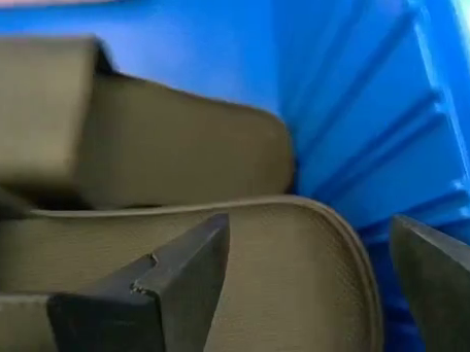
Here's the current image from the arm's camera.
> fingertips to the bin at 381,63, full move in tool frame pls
right 1.3 in, up 2.0 in, forward 1.9 in
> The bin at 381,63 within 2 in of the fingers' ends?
nope
